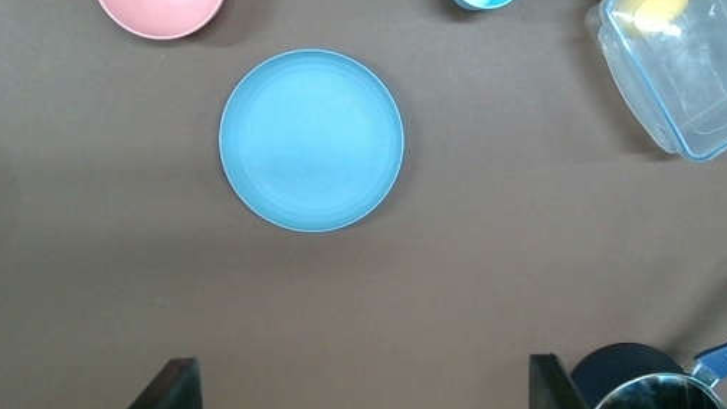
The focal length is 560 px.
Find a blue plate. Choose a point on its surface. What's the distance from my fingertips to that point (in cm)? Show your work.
Where the fingertips would meet: at (367, 363), depth: about 16.4 cm
Blue plate: at (311, 128), depth: about 62.6 cm
Forward = object depth - fingertip depth = 62.6 - 16.4 = 46.2 cm
Right of the fingertips: about -9.2 cm
Down from the fingertips: about -9.5 cm
Total distance = sqrt(forward^2 + right^2 + down^2) = sqrt(46.2^2 + (-9.2)^2 + (-9.5)^2) = 48.1 cm
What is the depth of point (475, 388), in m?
0.672
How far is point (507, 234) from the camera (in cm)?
65.0
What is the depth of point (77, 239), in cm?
63.1
